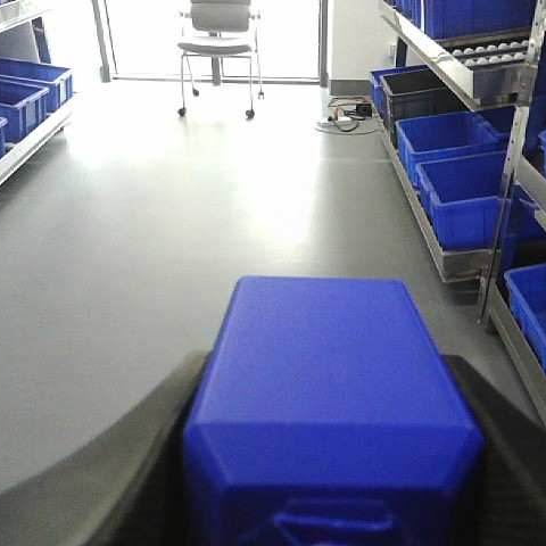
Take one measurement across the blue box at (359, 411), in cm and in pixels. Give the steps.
Real span ≈ 4.4 cm
Endpoints: (191, 411), (469, 411)
Span in the image = 469 − 191 = 278 px
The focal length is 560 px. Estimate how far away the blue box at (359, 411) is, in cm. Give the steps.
Depth = focal length × real span ÷ span in the image = 560 × 4.4 ÷ 278 = 8.9 cm
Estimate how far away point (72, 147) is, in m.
3.061
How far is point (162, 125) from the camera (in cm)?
342.4
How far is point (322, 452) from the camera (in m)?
0.084
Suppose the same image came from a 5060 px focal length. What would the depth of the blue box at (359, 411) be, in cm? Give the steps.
Depth = focal length × real span ÷ span in the image = 5060 × 4.4 ÷ 278 = 80.1 cm
